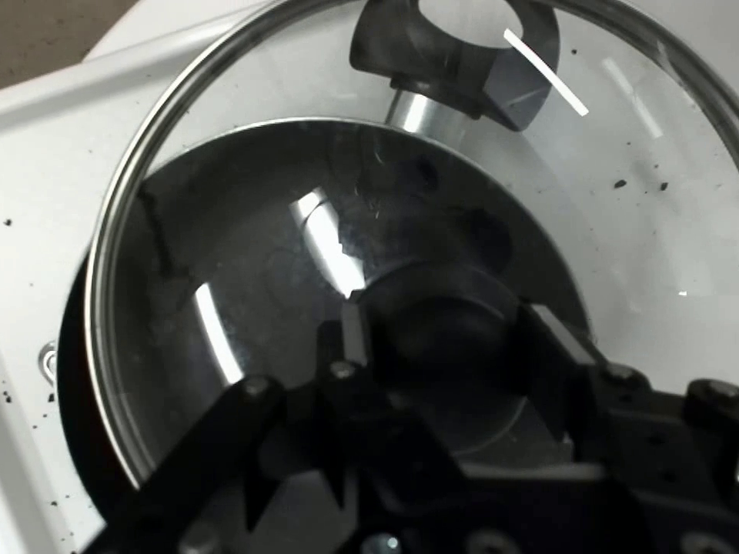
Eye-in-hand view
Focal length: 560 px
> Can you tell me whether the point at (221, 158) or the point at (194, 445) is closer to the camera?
I'd say the point at (194, 445).
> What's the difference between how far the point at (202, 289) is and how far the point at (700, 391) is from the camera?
My estimate is 3.5 inches.
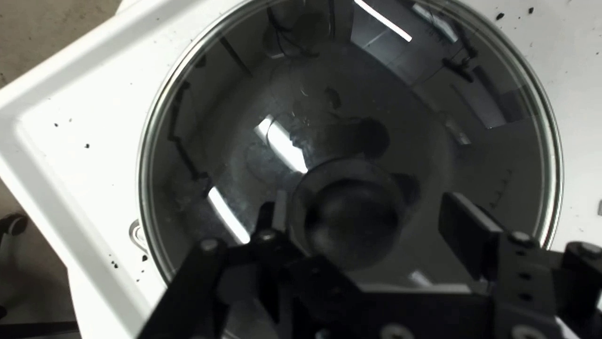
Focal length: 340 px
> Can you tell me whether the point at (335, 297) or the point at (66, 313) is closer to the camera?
I'd say the point at (335, 297).
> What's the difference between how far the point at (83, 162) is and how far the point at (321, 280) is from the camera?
My estimate is 9.6 inches.
